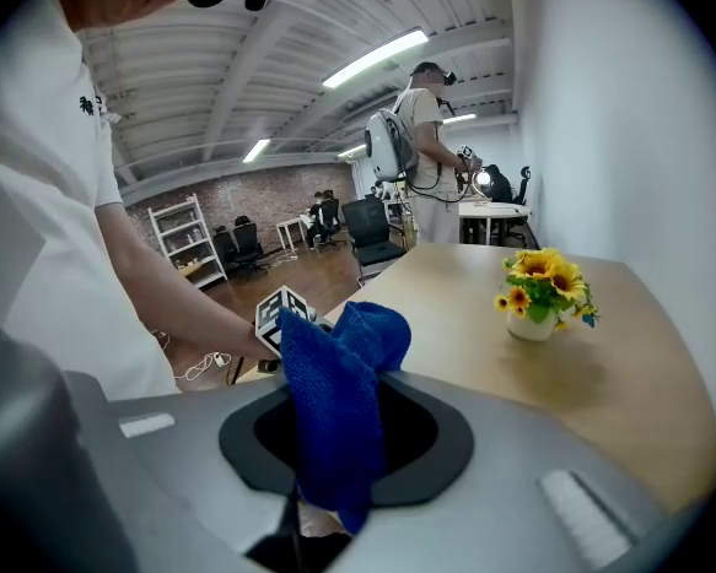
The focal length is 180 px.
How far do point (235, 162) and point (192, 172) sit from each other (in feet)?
3.301

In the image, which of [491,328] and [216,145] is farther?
[216,145]

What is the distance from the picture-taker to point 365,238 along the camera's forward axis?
192.1 cm

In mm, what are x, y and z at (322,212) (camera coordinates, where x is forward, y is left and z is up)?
(3564, 723, 1499)

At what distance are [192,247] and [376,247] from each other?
12.419ft

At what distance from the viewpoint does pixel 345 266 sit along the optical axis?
2865 mm

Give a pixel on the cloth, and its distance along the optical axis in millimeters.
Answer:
(328,379), 78 millimeters

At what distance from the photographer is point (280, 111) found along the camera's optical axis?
90.44 inches

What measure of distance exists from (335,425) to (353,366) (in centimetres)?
3.0

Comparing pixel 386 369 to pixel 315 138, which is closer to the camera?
pixel 386 369

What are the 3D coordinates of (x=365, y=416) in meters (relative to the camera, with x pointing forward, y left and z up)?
(0.078, -0.004, -0.062)

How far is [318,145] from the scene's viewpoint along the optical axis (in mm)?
4080

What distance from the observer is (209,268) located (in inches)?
135.04

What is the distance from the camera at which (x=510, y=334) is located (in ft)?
1.006

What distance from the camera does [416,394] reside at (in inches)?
2.96

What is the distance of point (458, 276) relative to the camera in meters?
0.540

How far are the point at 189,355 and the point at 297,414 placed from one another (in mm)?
2366

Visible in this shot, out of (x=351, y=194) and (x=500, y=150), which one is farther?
(x=351, y=194)
